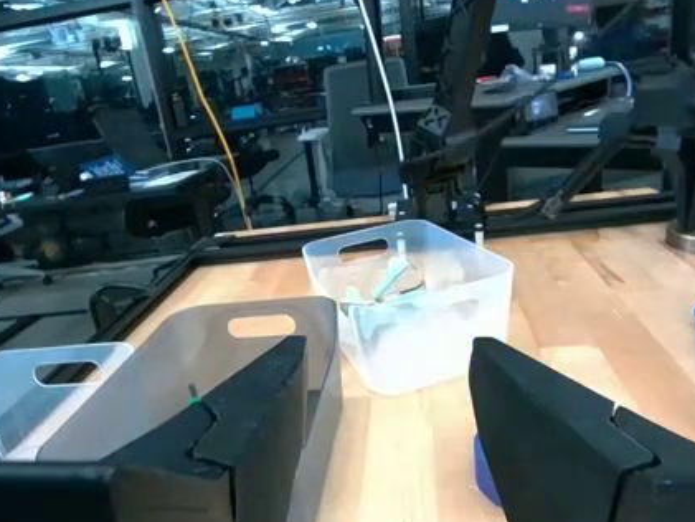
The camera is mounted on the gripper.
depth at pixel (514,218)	31.1 in
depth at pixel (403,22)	118.2 in
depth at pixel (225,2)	132.4 in
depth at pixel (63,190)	89.4 in
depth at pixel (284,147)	135.4 in
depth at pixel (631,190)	33.8 in
